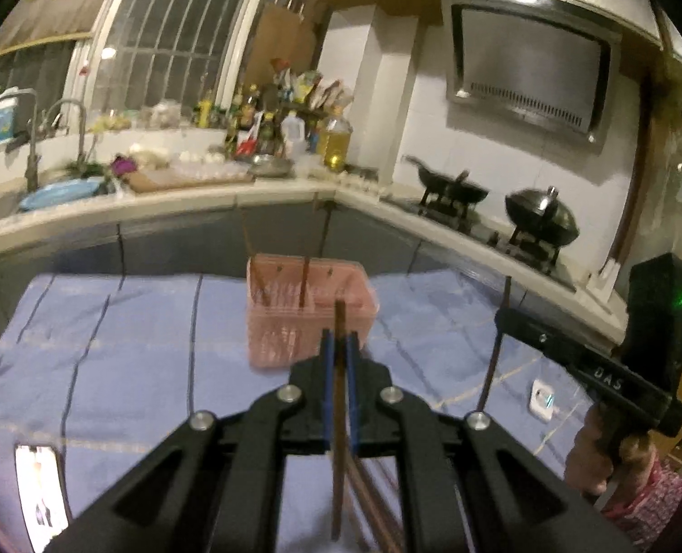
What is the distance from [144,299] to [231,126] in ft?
3.266

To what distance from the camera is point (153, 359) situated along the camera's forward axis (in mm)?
289

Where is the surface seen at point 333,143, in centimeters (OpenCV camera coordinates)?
(-3.3, -58.4, 113.3)

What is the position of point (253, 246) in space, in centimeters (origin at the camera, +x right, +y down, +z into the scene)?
(-26.9, -9.2, 83.6)

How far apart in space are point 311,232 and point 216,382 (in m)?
0.783

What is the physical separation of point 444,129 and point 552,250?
76.3cm

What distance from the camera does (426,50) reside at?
1.058 m

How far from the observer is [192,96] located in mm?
1026

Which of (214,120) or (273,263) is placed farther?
(214,120)

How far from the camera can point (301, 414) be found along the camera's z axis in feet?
0.235

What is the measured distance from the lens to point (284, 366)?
1.143 feet

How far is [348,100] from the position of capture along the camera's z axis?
117.0 centimetres

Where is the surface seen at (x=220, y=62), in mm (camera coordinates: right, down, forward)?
(-586, -1041, 969)

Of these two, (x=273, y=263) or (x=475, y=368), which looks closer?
(x=273, y=263)

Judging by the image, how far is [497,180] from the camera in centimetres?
108.8

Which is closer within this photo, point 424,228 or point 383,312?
point 383,312

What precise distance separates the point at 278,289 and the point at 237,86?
1.211 meters

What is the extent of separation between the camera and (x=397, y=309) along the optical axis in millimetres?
561

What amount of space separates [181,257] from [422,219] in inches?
28.80

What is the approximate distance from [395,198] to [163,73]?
1.233 m

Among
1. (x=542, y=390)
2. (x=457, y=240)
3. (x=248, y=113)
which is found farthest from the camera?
(x=248, y=113)

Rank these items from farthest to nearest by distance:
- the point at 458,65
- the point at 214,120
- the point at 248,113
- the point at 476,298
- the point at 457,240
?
the point at 248,113 → the point at 214,120 → the point at 458,65 → the point at 457,240 → the point at 476,298

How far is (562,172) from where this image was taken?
87.7 cm
